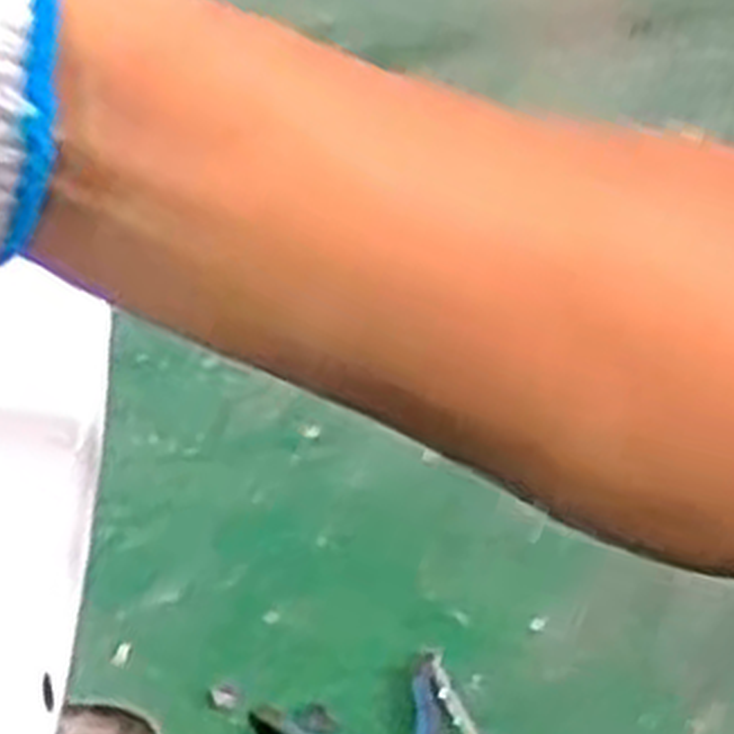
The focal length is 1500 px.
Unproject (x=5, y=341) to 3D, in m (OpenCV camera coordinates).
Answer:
(-0.094, -0.006, 0.402)

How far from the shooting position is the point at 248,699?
111.6cm

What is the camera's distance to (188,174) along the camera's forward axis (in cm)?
27.6

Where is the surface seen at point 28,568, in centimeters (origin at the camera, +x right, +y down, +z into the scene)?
(-7.8, 4.7, 35.0)

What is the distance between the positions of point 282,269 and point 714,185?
0.340ft

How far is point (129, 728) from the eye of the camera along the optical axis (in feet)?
2.194

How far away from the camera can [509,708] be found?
1.086 meters

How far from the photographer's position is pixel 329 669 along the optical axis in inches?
44.95

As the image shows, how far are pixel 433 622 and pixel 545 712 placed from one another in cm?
13.6

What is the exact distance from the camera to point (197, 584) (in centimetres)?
131.8

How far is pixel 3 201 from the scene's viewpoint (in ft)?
0.897

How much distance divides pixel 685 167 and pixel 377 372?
8.3 cm

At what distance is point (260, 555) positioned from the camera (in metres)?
1.283

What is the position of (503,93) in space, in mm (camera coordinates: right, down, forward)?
(221, -437, 2457)

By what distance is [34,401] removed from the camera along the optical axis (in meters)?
0.403
